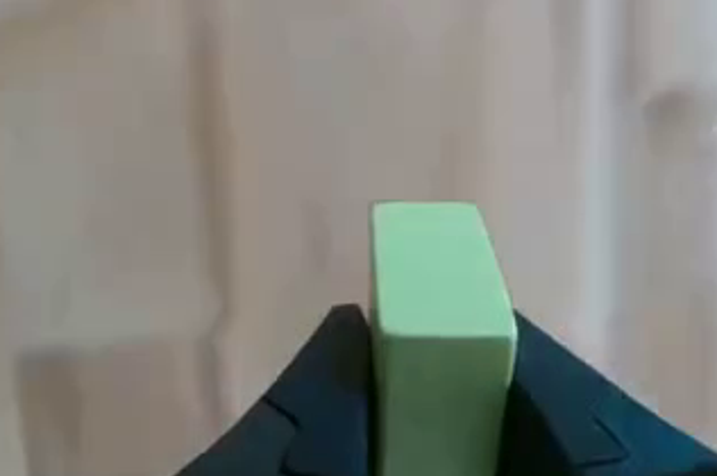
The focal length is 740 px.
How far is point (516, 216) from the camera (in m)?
0.17
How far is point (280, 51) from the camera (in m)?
0.14
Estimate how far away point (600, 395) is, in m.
0.07
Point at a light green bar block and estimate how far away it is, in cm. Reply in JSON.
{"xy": [445, 332], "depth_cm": 7.5}
